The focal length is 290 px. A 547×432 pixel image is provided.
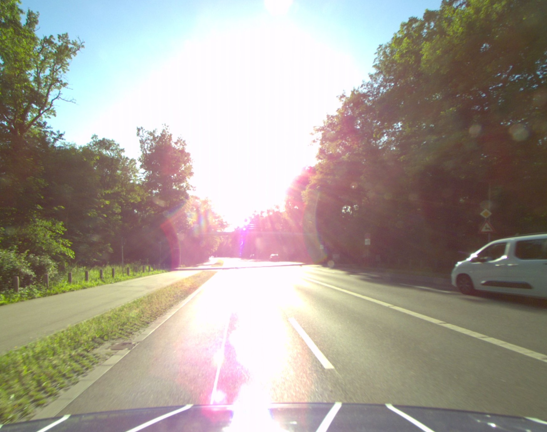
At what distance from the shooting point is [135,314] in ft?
24.9

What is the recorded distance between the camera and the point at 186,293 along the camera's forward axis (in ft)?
40.4

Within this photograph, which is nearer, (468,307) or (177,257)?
(468,307)

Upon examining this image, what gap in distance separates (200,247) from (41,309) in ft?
207

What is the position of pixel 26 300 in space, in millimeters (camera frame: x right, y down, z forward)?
(-9195, 3048, 9395)

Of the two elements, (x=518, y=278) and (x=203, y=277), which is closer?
(x=518, y=278)

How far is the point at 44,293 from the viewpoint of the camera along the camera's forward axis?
10602 mm

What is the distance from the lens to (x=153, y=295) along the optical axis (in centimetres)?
1146

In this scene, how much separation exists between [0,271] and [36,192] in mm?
6876

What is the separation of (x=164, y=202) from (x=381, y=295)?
1573 inches

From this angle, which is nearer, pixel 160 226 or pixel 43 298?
pixel 43 298

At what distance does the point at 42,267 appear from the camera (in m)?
11.6

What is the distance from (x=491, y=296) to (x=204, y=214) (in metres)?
66.1

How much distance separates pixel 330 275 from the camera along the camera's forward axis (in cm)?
2056

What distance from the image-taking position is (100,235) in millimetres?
23189

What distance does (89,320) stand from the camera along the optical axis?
22.9 feet

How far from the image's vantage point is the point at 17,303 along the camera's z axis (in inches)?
354

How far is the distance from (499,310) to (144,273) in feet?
73.9

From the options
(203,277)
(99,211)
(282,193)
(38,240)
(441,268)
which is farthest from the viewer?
(282,193)

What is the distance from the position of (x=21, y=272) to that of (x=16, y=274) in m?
0.22

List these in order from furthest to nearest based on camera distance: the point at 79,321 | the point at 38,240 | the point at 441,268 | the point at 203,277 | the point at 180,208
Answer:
the point at 180,208
the point at 441,268
the point at 203,277
the point at 38,240
the point at 79,321

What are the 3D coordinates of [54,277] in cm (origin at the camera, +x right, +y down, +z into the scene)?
(-1055, 287, 1246)

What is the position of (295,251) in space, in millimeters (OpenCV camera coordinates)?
(5117, 9470, 76268)
